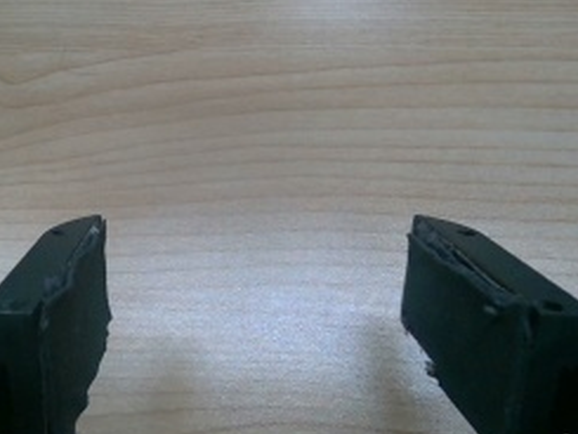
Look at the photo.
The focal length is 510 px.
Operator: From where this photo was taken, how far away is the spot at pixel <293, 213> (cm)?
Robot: 14.9 cm or so.
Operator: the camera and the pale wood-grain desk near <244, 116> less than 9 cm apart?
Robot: no
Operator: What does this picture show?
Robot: It shows two dark gripper fingers held open over a bare, pale wood-grain surface.
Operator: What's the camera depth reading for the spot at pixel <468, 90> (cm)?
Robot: That's 16.8 cm.
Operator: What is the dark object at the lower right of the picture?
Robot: A gripper finger
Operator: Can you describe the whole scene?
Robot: A light wood-grain surface fills the view, with a soft bright reflection on it. Two dark, rough-edged gripper fingers reach in from the lower left and lower right, and nothing lies between them.
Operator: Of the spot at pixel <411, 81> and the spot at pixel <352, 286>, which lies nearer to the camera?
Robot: Looks like the spot at pixel <352, 286>.
